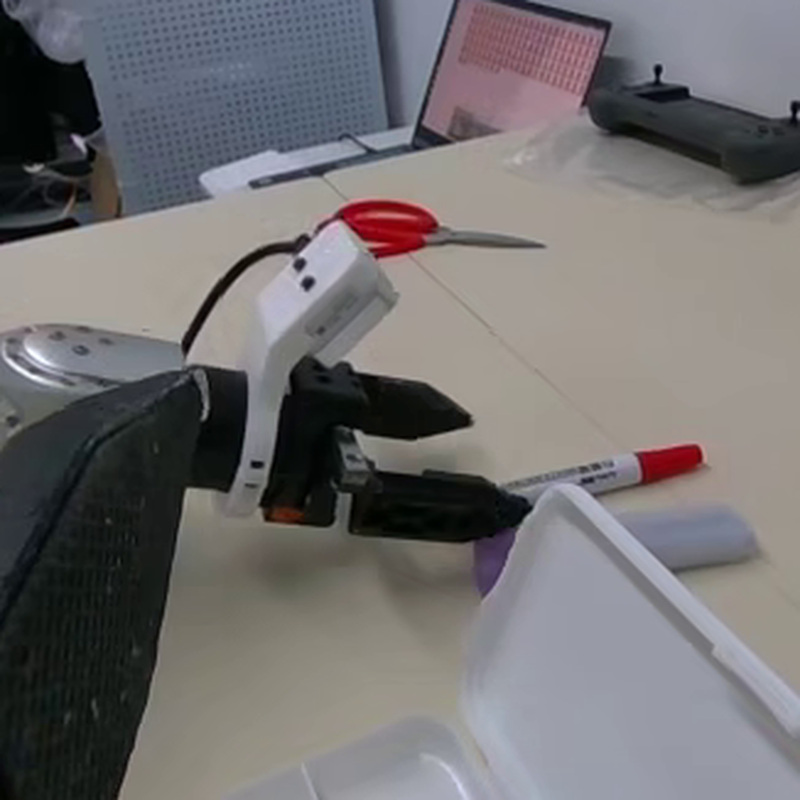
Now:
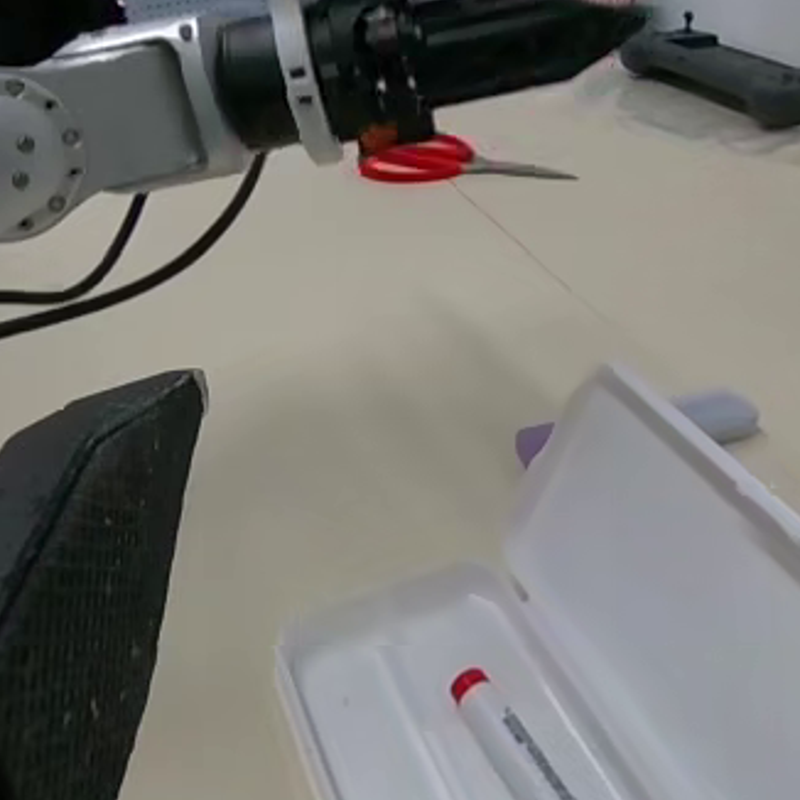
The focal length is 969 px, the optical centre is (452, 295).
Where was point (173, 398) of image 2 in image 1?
on the gripper
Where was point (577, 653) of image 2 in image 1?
out of view
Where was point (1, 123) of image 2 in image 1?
moved
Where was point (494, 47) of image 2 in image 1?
moved
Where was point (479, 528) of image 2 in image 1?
[436, 668]
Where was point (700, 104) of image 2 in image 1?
[673, 160]
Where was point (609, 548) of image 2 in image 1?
[575, 709]
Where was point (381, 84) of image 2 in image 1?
moved
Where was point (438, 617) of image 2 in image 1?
[386, 786]
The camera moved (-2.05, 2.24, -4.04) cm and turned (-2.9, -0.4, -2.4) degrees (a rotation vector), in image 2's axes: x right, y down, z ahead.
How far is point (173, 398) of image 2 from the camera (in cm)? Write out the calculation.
Match in image 1: it moves with the camera, so can't triangulate
Estimated depth ≈ 9.3 cm
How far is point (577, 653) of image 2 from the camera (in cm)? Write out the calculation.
Match in image 1: out of view, so can't triangulate
Estimated depth ≈ 33.6 cm
